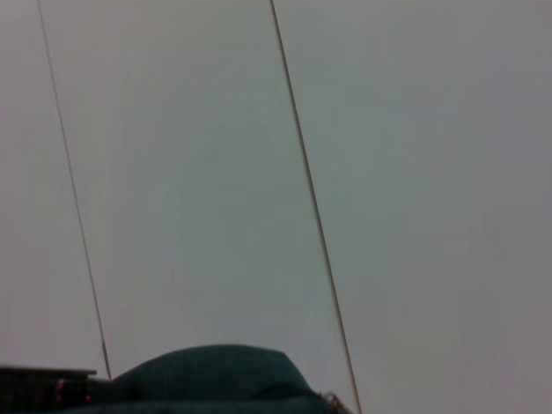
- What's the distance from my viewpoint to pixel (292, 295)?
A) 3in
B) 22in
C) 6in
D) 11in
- B) 22in
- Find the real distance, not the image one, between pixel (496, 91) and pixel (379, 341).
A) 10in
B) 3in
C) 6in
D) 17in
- A) 10in
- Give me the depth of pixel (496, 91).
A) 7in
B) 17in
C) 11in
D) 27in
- B) 17in
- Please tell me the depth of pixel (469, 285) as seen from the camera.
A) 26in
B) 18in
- B) 18in
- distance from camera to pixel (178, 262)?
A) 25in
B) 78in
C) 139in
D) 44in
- A) 25in
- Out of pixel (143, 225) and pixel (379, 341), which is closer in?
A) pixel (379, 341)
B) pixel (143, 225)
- A) pixel (379, 341)
